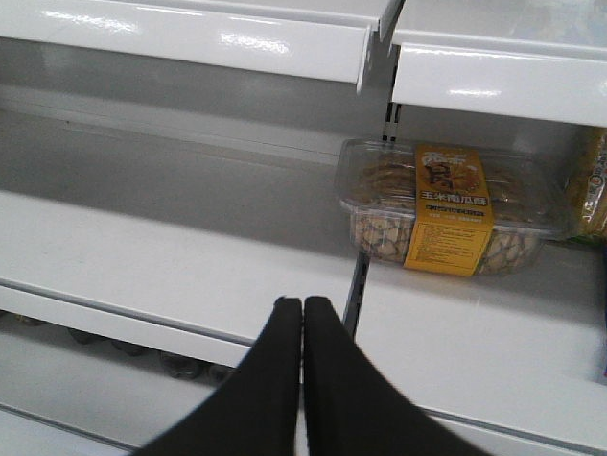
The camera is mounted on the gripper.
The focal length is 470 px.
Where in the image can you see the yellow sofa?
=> Not in this picture
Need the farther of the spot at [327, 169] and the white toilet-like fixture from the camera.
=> Not in view
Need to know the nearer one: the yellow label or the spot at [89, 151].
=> The yellow label
